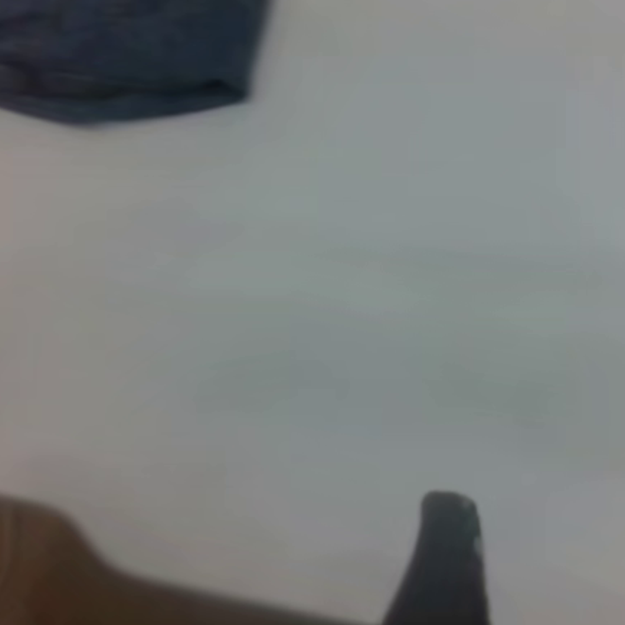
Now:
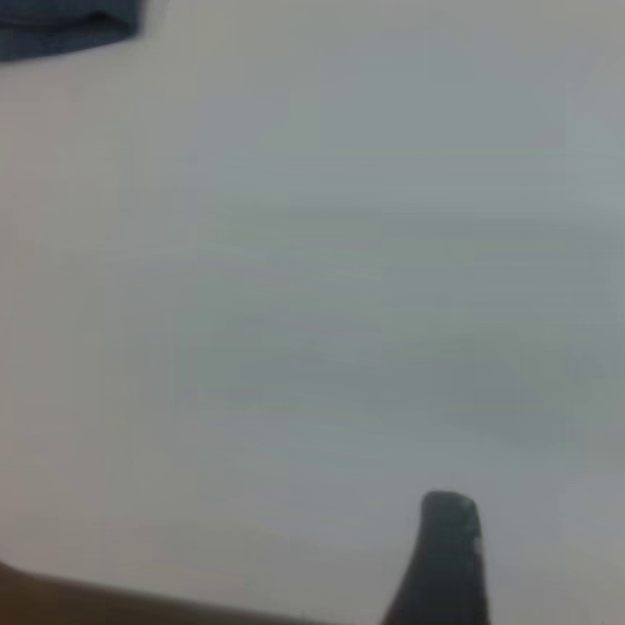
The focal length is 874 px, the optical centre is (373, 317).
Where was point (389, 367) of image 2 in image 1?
[465, 404]
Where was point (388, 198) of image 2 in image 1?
[467, 250]
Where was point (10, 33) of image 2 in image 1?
[137, 96]
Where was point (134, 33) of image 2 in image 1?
[244, 96]
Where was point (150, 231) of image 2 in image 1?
[255, 274]
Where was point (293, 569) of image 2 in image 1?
[375, 582]
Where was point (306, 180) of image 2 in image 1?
[393, 233]
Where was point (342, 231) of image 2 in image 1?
[425, 279]
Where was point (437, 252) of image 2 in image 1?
[511, 301]
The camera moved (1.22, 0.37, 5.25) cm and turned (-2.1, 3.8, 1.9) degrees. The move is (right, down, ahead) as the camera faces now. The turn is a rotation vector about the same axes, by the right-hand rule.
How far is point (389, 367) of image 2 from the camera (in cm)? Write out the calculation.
Same point in image 1: (465, 404)
Lens distortion: small
Corrected for the turn = (465, 404) rotated by (2.1, -3.8, -1.9) degrees = (409, 369)
Shift in x = 409 - 389 = 20 px
Pixels from centre = 409 - 373 = 36 px
Depth = (focal length * move right - pixels from centre * move ahead) / shift = (874 * 1.22 - 36 * 5.25) / 20 = (1066.28 - 189) / 20 = 877.28 / 20 = 43.9 cm
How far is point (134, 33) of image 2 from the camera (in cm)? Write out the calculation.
Same point in image 1: (244, 96)
Lens distortion: small
Corrected for the turn = (244, 96) rotated by (2.1, -3.8, -1.9) degrees = (174, 64)
Shift in x = 174 - 134 = 40 px
Pixels from centre = 174 - 373 = -199 px
Depth = (focal length * move right - pixels from centre * move ahead) / shift = (874 * 1.22 - (-199) * 5.25) / 40 = (1066.28 - (-1044.75)) / 40 = 2111.03 / 40 = 52.8 cm
